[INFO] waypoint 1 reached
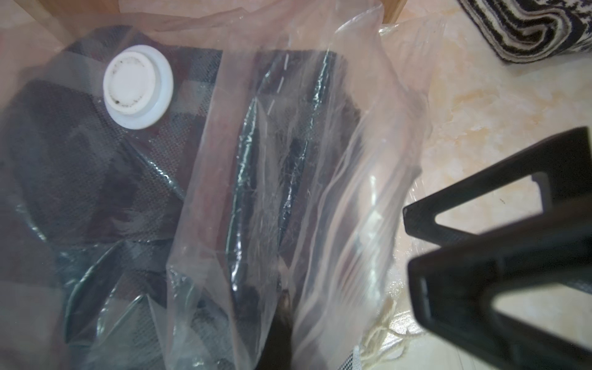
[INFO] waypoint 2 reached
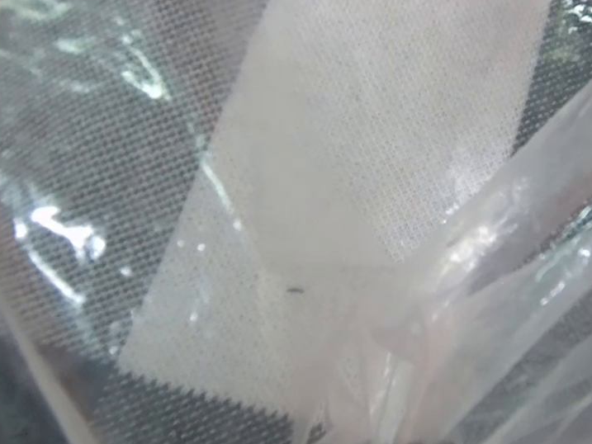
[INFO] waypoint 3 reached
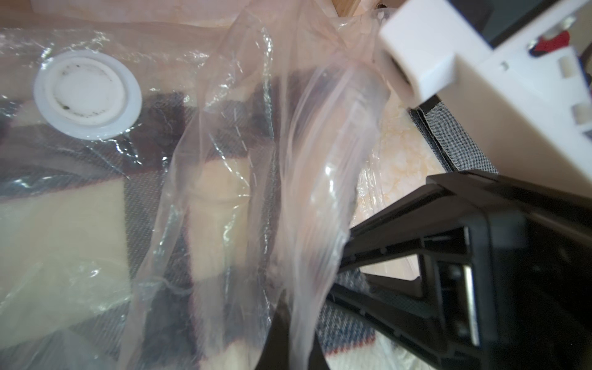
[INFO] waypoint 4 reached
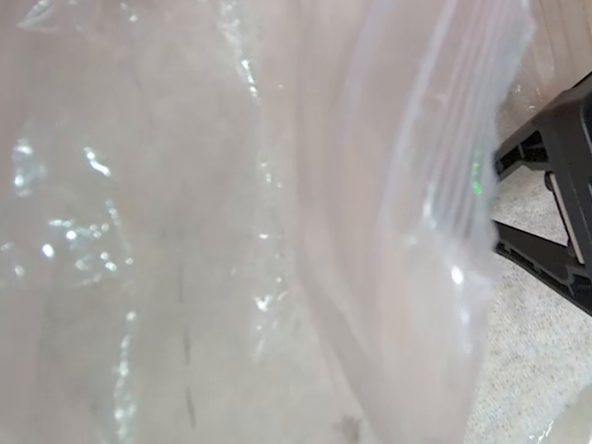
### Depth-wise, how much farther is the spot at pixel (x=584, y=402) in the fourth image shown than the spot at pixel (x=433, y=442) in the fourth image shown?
The front-to-back separation from the spot at pixel (x=433, y=442) in the fourth image shown back to the spot at pixel (x=584, y=402) in the fourth image shown is 15.3 cm.

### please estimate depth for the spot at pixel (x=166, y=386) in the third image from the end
Measured from the camera, the spot at pixel (x=166, y=386) in the third image from the end is 14.3 cm away.

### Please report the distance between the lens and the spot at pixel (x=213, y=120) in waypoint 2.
The distance between the lens and the spot at pixel (x=213, y=120) in waypoint 2 is 13.2 cm.

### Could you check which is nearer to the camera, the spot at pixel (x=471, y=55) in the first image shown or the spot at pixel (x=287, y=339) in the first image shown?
In the comparison between the spot at pixel (x=471, y=55) in the first image shown and the spot at pixel (x=287, y=339) in the first image shown, the closer to the camera is the spot at pixel (x=287, y=339) in the first image shown.

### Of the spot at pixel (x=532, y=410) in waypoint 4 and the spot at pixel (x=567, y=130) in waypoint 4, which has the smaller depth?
Of the spot at pixel (x=532, y=410) in waypoint 4 and the spot at pixel (x=567, y=130) in waypoint 4, the one in front from the camera's view is the spot at pixel (x=567, y=130) in waypoint 4.

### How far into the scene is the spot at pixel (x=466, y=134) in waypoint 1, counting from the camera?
From the lens, the spot at pixel (x=466, y=134) in waypoint 1 is about 27.1 cm away.

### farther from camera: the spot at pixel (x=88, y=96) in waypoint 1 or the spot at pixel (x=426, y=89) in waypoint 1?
Comparing how far the spot at pixel (x=88, y=96) in waypoint 1 and the spot at pixel (x=426, y=89) in waypoint 1 are from the camera, the farther is the spot at pixel (x=426, y=89) in waypoint 1.

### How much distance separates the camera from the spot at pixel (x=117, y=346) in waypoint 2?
Looking through the camera, the spot at pixel (x=117, y=346) in waypoint 2 is about 14.0 cm away.

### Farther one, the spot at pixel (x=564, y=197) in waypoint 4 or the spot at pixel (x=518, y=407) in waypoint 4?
Of the spot at pixel (x=564, y=197) in waypoint 4 and the spot at pixel (x=518, y=407) in waypoint 4, the one farther from the camera is the spot at pixel (x=518, y=407) in waypoint 4.

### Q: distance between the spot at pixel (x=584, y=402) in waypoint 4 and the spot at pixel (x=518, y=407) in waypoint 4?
Measured point to point, the spot at pixel (x=584, y=402) in waypoint 4 and the spot at pixel (x=518, y=407) in waypoint 4 are 3.3 cm apart.

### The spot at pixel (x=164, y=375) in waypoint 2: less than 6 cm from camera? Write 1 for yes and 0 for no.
0

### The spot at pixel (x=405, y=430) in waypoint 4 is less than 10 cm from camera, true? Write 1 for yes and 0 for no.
0

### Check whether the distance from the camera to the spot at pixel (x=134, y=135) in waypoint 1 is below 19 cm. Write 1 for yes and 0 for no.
1

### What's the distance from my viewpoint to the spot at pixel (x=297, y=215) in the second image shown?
Relative to the camera, the spot at pixel (x=297, y=215) in the second image shown sits at a depth of 13.5 cm.

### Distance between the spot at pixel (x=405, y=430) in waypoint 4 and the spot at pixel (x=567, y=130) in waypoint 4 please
The direct distance between the spot at pixel (x=405, y=430) in waypoint 4 and the spot at pixel (x=567, y=130) in waypoint 4 works out to 11.8 cm.

